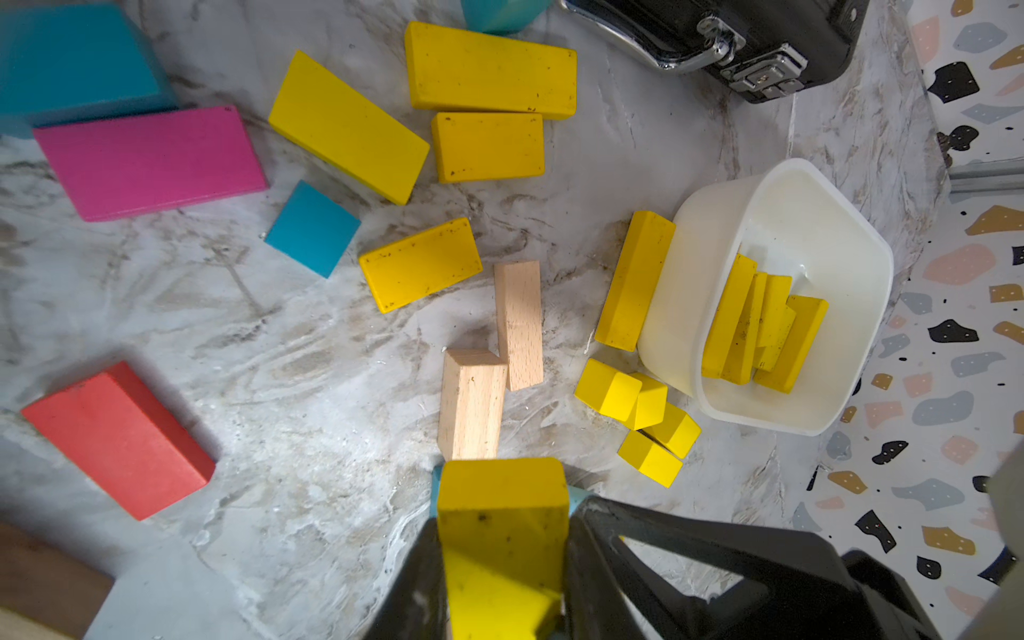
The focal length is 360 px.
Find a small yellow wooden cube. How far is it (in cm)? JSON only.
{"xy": [606, 390], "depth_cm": 24.4}
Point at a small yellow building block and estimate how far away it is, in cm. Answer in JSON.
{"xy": [435, 258], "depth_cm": 18.6}
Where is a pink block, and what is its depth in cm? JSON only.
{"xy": [136, 165], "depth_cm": 13.0}
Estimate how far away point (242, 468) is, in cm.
18.1
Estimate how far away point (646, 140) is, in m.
0.245
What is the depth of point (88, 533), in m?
0.160
